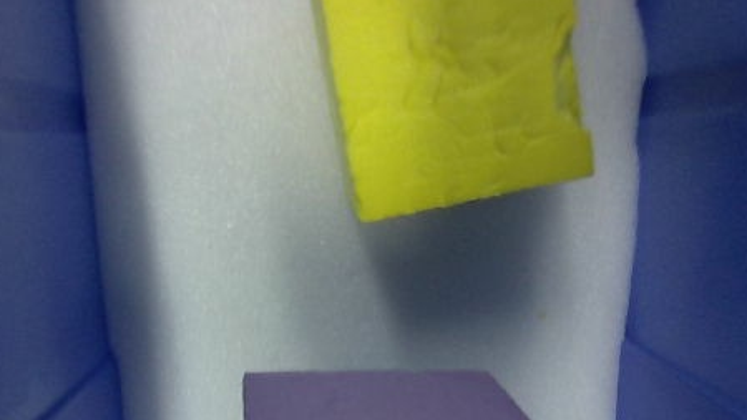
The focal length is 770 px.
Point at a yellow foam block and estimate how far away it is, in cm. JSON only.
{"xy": [450, 12], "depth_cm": 17.5}
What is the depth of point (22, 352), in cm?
19.2
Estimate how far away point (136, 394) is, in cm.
25.9
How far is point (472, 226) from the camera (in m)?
0.250
